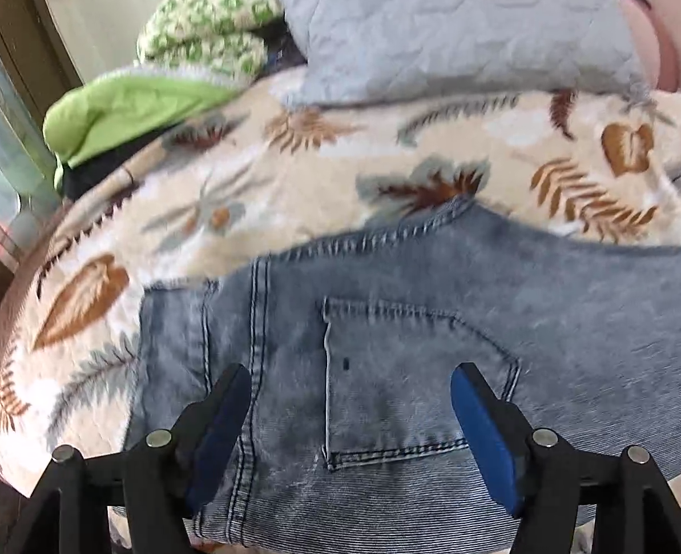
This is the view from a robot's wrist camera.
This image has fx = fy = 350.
Prompt: Locate a bed with one point. Format: JSON
Response: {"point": [293, 181]}

Prompt: depth check: the point at column 52, row 200 vs the point at column 193, row 345, which is farther
Format: JSON
Response: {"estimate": "point at column 52, row 200"}

Prompt: Camera distance of the point at column 506, row 327, in centimeters? Format: JSON
Response: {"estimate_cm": 22.5}

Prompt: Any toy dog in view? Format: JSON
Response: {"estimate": false}

Prompt: Report the depth value at the folded jeans near column 463, row 318. Report lengths in centimeters. Format: JSON
Response: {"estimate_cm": 23.6}

